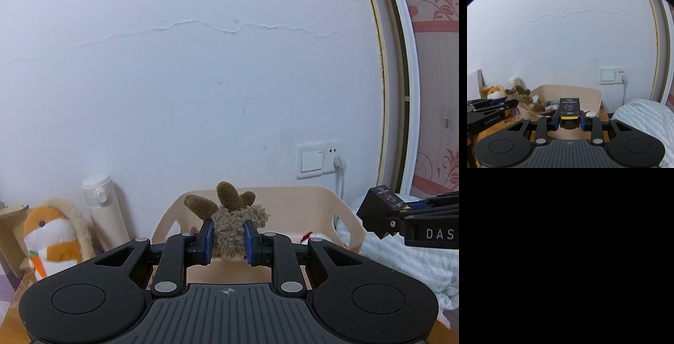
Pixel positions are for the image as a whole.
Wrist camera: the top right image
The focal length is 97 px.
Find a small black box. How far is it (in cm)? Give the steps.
Position in the image: (569, 110)
Edge pixels: (558, 113), (580, 113)
Size in the image = 580 - 558 = 22 px
Real size ≈ 2.8 cm
Depth = focal length × real size / size in the image = 97 × 2.8 / 22 = 12.3 cm
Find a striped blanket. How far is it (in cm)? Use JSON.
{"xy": [648, 124], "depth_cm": 25.5}
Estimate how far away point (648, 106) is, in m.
0.309
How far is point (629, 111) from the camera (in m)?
0.367
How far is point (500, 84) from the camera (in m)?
0.411
